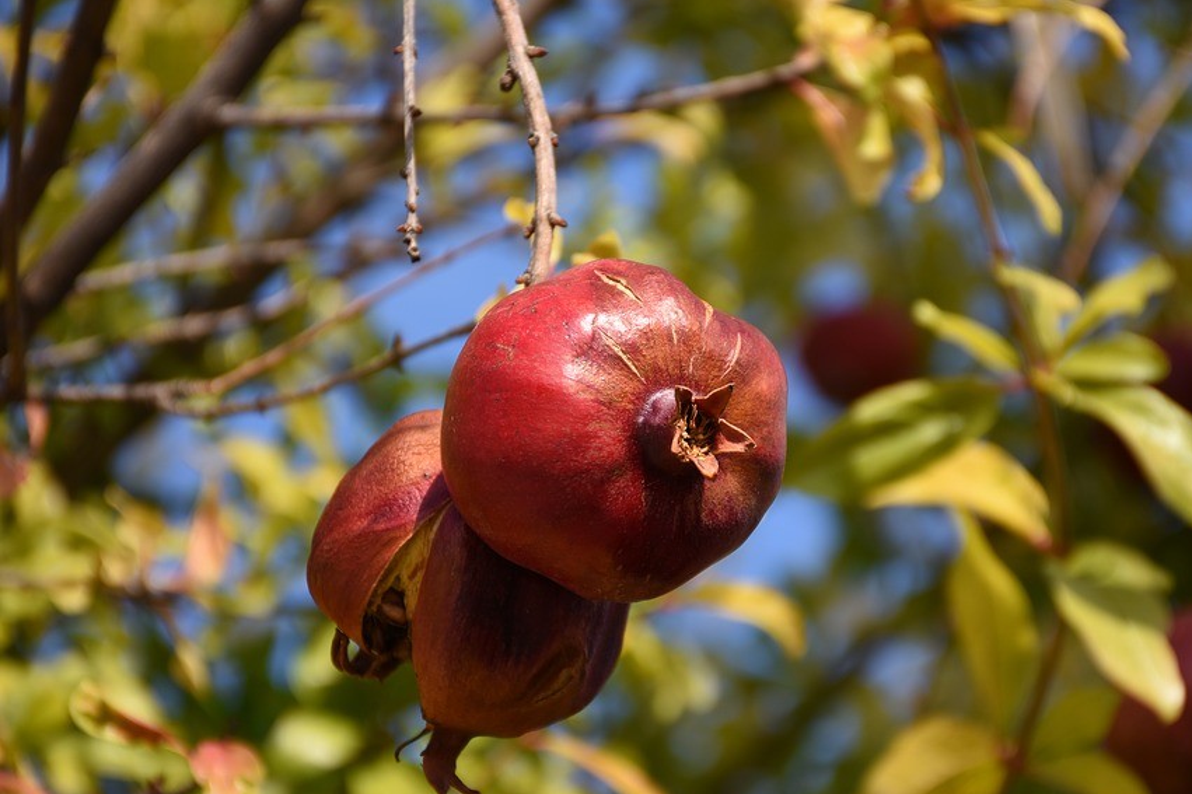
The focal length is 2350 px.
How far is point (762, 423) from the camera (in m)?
0.605
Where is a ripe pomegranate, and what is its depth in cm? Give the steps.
Pixel: (614, 430)
Endpoints: (446, 411), (782, 450)
Span in the image = √((782 - 446)² + (450 - 411)²) = 338 px
Physical span ≈ 8.5 cm
Distance = focal length × physical span / span in the image = 2350 × 8.5 / 338 = 59.1 cm
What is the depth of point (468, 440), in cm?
59.1
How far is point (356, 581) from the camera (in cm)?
62.4
